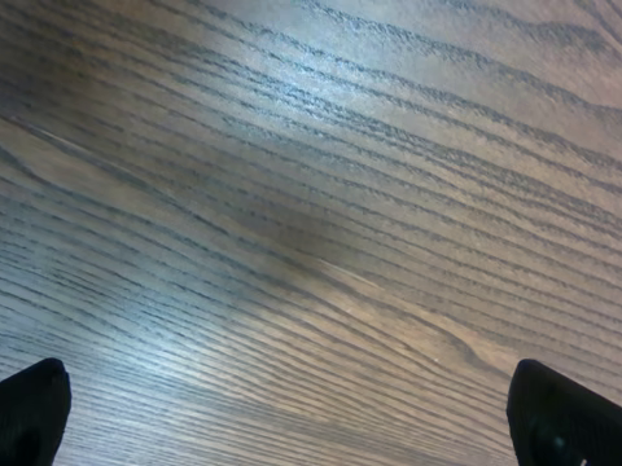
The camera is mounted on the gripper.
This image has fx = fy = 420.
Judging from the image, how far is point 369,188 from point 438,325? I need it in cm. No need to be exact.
Approx. 8 cm
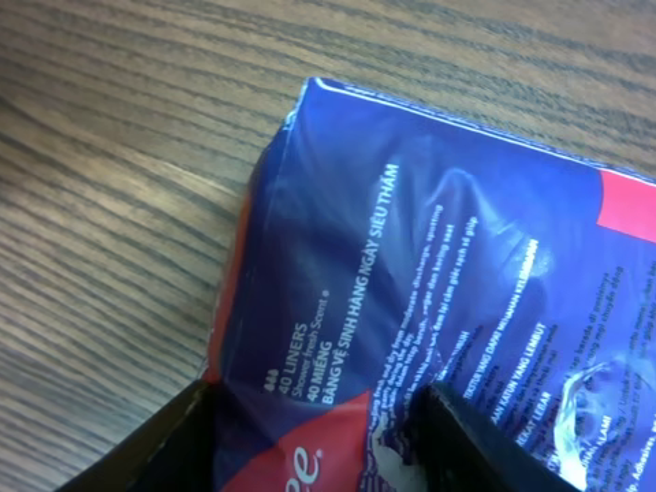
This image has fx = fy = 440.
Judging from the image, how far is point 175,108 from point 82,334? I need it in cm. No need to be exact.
Approx. 8 cm
